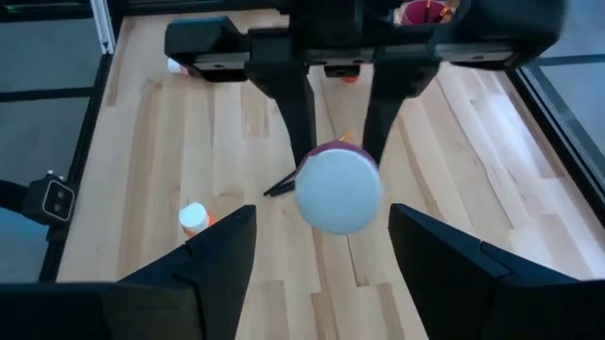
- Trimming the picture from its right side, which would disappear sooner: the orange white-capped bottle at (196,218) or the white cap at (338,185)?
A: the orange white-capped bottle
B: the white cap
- B
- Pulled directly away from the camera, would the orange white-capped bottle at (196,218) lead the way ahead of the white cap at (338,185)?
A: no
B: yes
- B
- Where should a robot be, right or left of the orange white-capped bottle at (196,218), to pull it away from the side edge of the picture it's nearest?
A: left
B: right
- B
